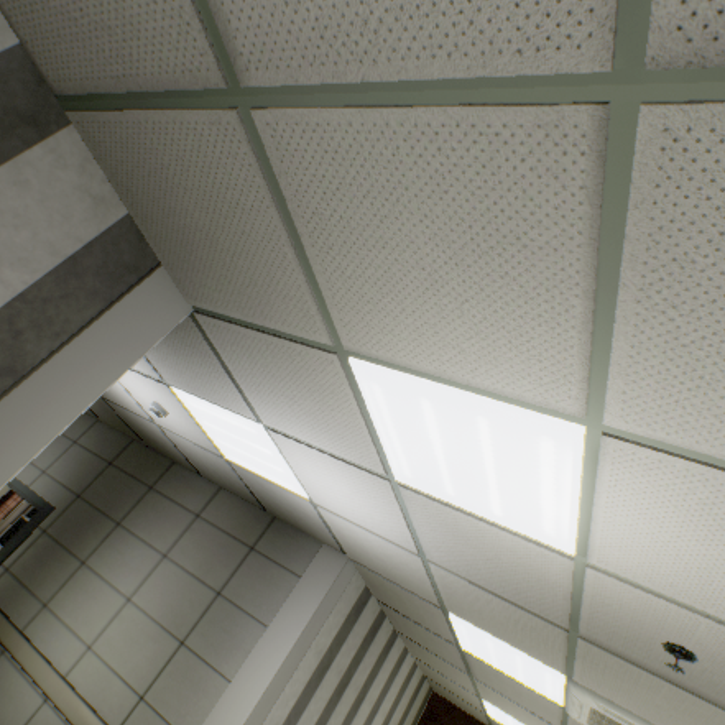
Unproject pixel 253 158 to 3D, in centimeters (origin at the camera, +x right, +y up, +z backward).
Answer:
(-33, 61, -162)

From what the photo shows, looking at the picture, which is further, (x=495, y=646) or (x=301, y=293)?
(x=495, y=646)

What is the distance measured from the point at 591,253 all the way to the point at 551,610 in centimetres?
245

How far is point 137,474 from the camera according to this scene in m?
6.14

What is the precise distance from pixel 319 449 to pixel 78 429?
5.18 m

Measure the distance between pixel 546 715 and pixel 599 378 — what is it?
497 centimetres

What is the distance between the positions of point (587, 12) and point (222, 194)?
128 centimetres

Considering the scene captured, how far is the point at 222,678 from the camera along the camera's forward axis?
14.1ft

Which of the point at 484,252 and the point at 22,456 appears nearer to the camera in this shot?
the point at 484,252

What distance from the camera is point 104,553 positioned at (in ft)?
18.0

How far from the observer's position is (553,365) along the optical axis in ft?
5.03

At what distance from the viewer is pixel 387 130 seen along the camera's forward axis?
1.28 m

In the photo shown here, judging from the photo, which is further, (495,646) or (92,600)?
(92,600)

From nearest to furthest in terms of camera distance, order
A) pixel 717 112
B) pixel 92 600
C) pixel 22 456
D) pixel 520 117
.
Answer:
pixel 717 112 < pixel 520 117 < pixel 22 456 < pixel 92 600

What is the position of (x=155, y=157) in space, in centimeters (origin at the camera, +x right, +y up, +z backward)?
(-73, 73, -191)

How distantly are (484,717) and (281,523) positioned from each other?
4742 mm

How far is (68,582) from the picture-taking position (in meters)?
5.33

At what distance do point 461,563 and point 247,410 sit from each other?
1634mm

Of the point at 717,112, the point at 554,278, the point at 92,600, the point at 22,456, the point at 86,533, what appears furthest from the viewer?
the point at 86,533

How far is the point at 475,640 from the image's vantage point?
4352mm

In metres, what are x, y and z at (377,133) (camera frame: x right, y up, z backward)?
(0.04, 0.56, -1.31)

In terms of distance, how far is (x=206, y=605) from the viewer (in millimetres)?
4772

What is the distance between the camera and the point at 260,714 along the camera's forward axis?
13.6ft
